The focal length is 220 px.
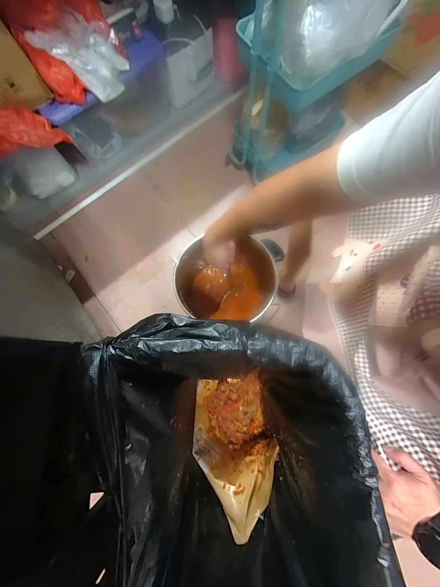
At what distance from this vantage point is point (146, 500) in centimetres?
26.8

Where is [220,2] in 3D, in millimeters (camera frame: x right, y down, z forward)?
(5, -1045, 793)

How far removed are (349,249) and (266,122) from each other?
55.1cm

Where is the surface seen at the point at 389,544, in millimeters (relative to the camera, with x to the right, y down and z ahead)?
(184, 272, 229)

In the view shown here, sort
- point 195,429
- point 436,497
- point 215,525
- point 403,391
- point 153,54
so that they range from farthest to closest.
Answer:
1. point 153,54
2. point 195,429
3. point 215,525
4. point 403,391
5. point 436,497

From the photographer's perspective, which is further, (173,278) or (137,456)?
(173,278)

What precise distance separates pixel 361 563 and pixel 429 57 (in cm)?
141.1

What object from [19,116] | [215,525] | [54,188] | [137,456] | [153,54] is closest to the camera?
[137,456]

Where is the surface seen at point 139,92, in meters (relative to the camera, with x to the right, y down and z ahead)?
(-0.348, -0.878, 0.967)

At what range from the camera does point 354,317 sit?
1.632ft

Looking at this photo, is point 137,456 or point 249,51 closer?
point 137,456

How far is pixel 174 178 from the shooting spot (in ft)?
3.503

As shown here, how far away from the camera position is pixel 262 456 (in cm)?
55.7

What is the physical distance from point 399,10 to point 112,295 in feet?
4.084

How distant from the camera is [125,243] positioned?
3.399ft

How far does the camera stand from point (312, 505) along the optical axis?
30.5cm

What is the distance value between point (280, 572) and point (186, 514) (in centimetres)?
18.7

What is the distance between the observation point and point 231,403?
64.4 centimetres

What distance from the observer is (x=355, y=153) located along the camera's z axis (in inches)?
9.22

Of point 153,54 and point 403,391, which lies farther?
point 153,54

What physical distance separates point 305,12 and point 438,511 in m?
0.940

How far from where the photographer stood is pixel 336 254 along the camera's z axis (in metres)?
0.507

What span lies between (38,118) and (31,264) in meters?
0.497
